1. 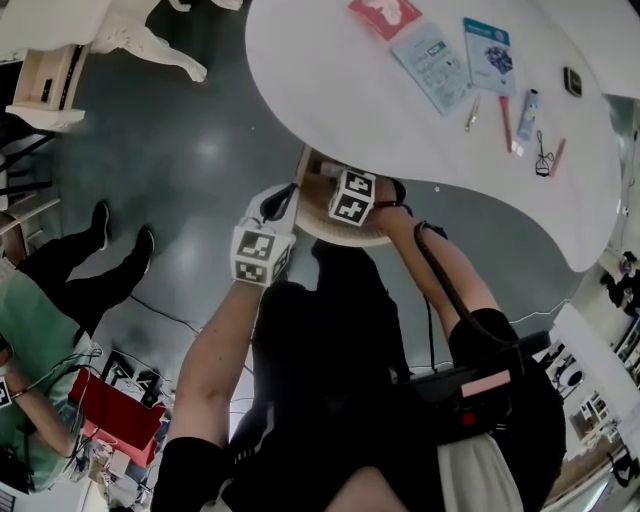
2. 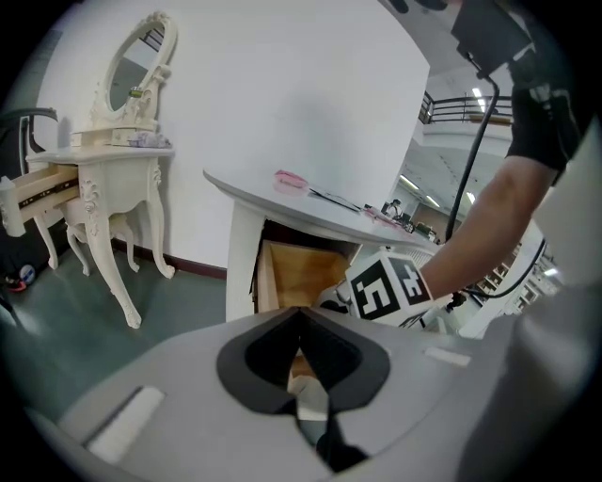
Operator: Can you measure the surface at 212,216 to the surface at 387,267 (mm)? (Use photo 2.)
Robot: 813 mm.
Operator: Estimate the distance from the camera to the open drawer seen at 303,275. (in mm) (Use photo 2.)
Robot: 387 mm.
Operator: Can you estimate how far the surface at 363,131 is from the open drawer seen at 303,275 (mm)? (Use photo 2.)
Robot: 786 mm.
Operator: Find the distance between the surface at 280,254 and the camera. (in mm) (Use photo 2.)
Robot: 344 mm.
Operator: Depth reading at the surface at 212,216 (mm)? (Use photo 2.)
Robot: 694 mm.
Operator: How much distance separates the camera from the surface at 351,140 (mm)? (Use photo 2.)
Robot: 626 mm.
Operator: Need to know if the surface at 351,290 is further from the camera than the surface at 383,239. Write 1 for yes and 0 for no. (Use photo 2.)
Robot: 0
